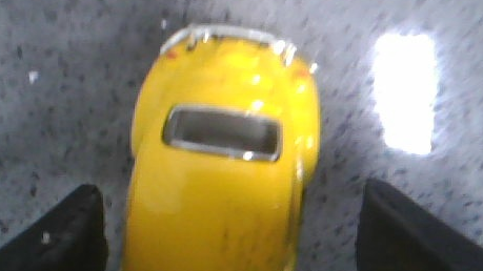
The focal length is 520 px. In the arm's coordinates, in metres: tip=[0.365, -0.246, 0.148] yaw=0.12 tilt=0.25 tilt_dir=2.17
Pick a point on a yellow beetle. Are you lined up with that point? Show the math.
Yellow beetle: pixel (224, 140)
Going straight down, the gripper lands at: (225, 245)
Gap right in the image ≈ 0.000 m
Gap up in the image ≈ 0.025 m
Image right, in the arm's axes = (cos(yaw), sin(yaw)) = (cos(0.12), sin(0.12)) = (0.993, 0.120)
Image up, in the arm's axes = (-sin(yaw), cos(yaw)) = (-0.120, 0.993)
Move = gap right × image right + gap up × image up = 0.000 × (0.993, 0.120) + 0.025 × (-0.120, 0.993) = (-0.003, 0.025) m
Goal = tip + move = (0.365, -0.246) + (-0.003, 0.025) = (0.362, -0.221) m
Length of the move = √((-0.003)² + 0.025²) = 0.025 m
Lined up (within 0.02 m)? 0.025 ≥ 0.02, so no
